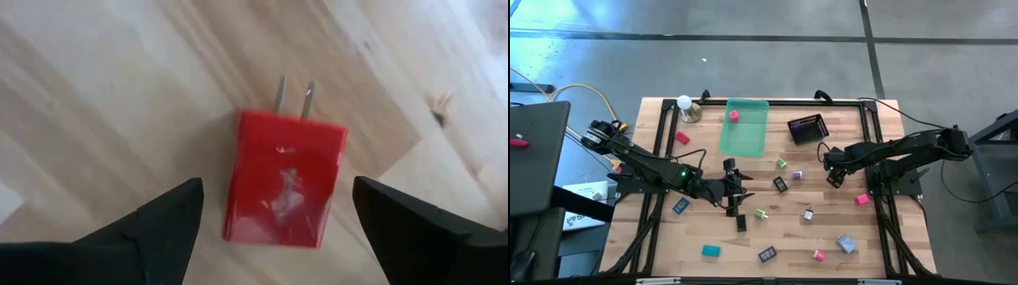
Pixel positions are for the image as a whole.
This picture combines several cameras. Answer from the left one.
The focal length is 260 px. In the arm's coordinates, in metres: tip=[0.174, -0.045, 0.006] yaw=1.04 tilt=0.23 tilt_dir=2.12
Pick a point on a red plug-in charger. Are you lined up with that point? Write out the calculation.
Red plug-in charger: pixel (285, 186)
Going straight down, the gripper lands at: (283, 185)
Gap right in the image ≈ -0.001 m
Gap up in the image ≈ 0.002 m
Image right, in the arm's axes = (cos(yaw), sin(yaw)) = (cos(1.04), sin(1.04)) = (0.506, 0.862)
Image up, in the arm's axes = (-sin(yaw), cos(yaw)) = (-0.862, 0.506)
Move = gap right × image right + gap up × image up = -0.001 × (0.506, 0.862) + 0.002 × (-0.862, 0.506) = (-0.002, 0.000) m
Goal = tip + move = (0.174, -0.045) + (-0.002, 0.000) = (0.172, -0.045) m
Distance to move = √((-0.002)² + 0.000²) = 0.002 m
Lined up (within 0.02 m)? 0.002 < 0.02, so yes
